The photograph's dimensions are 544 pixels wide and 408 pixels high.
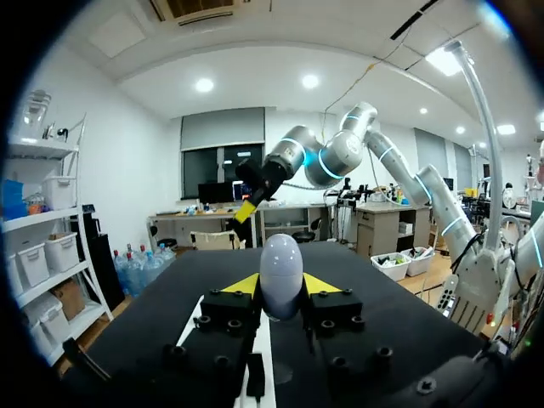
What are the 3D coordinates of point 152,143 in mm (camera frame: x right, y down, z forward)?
(-2095, -1058, 2253)

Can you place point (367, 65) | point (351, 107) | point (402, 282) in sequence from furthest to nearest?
point (351, 107) → point (367, 65) → point (402, 282)

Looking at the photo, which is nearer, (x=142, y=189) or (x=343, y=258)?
(x=343, y=258)

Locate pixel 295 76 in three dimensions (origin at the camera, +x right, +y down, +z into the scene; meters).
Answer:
(0.198, -1.706, 1.879)

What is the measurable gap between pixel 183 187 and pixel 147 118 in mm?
1438

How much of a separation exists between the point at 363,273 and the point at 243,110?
10.539ft

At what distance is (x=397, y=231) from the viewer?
168.0 centimetres

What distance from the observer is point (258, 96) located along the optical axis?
7.852 ft

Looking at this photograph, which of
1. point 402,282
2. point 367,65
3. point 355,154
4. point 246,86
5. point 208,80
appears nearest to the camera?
point 355,154

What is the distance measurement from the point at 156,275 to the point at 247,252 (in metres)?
1.308

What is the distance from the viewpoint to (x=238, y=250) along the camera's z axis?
2.365 feet

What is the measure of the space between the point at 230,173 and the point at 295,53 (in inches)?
86.72

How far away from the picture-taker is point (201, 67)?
1.427m

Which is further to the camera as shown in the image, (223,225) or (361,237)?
(223,225)

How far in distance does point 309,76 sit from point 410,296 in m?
2.483

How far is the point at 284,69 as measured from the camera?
170.0cm

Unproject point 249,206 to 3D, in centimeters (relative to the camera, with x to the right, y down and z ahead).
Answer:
(-6.1, -0.3, 35.0)

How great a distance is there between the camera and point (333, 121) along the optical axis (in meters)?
3.004

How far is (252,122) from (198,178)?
4.593 ft

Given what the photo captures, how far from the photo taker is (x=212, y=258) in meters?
0.625

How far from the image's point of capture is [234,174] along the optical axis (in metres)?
3.033

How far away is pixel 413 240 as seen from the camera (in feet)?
5.663

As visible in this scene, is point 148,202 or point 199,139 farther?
point 199,139
